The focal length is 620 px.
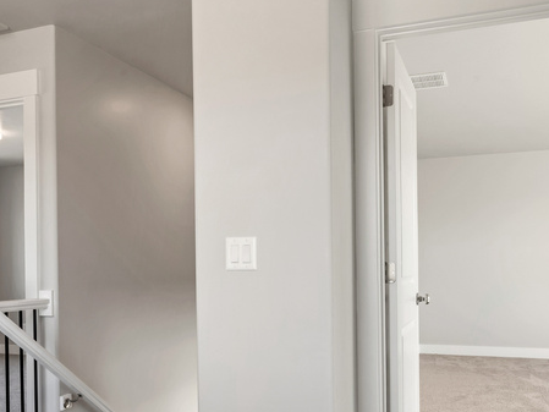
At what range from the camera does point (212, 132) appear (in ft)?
7.43

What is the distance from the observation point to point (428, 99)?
17.3ft

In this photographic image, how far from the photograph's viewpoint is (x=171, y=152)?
16.1 ft

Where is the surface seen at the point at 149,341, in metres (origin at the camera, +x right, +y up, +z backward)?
(-0.89, -0.97, -4.32)

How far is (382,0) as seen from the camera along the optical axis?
250 cm

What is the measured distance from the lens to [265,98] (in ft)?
7.22

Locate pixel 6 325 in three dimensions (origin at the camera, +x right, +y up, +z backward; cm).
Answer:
(-115, -52, -260)

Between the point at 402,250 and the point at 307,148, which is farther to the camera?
the point at 402,250

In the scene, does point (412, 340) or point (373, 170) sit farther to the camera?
point (412, 340)

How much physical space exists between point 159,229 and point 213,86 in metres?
2.54

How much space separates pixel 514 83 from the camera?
487 centimetres

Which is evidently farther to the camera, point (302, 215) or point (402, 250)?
point (402, 250)

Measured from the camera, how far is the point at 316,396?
6.69 ft

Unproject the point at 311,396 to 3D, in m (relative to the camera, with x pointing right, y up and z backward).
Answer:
(0.12, -0.65, -2.05)

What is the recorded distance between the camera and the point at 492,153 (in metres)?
7.52

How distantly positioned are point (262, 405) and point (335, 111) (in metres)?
1.06

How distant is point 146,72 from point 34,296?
1856 millimetres

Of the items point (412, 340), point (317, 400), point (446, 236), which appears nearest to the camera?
point (317, 400)

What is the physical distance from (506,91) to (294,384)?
3.76 meters

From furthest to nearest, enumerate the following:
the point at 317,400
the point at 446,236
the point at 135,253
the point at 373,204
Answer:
1. the point at 446,236
2. the point at 135,253
3. the point at 373,204
4. the point at 317,400

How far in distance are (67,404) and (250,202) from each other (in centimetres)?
187

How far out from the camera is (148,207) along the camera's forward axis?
14.8 ft

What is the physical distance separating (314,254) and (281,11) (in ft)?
2.76
